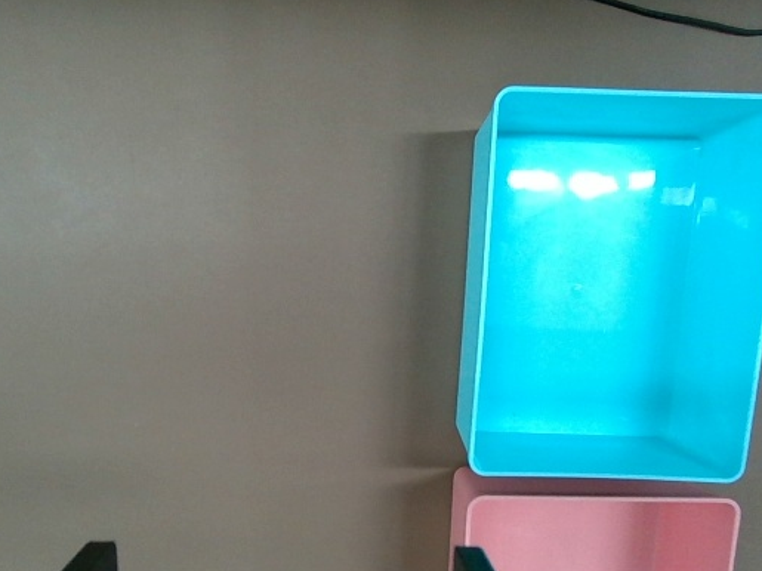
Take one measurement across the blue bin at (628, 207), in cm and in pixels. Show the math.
Real span: about 32.4 cm
Edge pixels: (612, 476), (637, 92)
Apparent span = sqrt((637 - 612)^2 + (476 - 92)^2) = 385 px
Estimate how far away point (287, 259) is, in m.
0.565
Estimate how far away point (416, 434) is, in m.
0.588
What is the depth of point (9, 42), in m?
0.538
